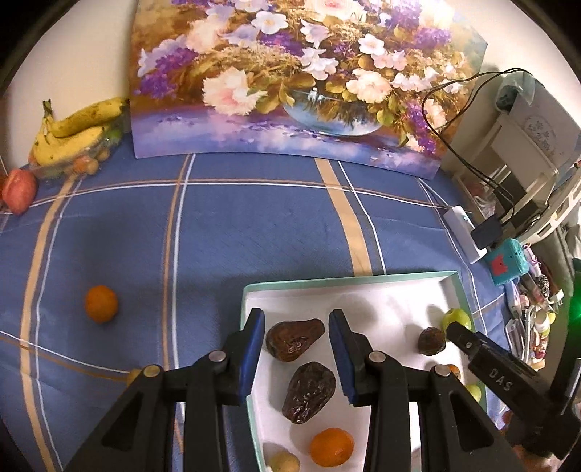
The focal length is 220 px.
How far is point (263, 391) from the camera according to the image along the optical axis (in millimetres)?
166

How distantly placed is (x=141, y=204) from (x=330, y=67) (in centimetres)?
31.1

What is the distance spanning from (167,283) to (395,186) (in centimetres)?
38.9

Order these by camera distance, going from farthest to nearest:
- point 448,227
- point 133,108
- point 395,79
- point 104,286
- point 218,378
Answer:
point 448,227
point 395,79
point 133,108
point 104,286
point 218,378

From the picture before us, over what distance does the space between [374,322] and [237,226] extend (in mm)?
183

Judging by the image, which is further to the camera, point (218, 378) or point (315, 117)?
point (315, 117)

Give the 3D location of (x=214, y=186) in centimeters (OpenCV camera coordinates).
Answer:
(-10.0, -8.6, 26.0)

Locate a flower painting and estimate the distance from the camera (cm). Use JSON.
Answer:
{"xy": [291, 84], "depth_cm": 24.0}

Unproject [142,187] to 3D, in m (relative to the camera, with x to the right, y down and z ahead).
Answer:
(-0.200, -0.090, 0.235)

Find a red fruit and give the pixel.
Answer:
(18, 191)

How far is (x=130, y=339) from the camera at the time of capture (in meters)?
0.155

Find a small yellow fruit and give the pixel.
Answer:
[133, 376]

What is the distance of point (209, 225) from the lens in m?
0.232

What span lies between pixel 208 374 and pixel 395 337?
0.219 metres

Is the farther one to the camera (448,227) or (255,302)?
(448,227)

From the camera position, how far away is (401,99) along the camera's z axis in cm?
27.2

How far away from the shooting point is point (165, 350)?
162mm

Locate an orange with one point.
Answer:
(331, 447)

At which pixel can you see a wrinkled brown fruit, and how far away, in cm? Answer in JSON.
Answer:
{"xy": [294, 340], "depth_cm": 16.8}

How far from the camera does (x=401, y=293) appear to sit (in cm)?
25.0

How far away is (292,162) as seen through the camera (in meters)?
0.322

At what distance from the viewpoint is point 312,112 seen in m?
0.280
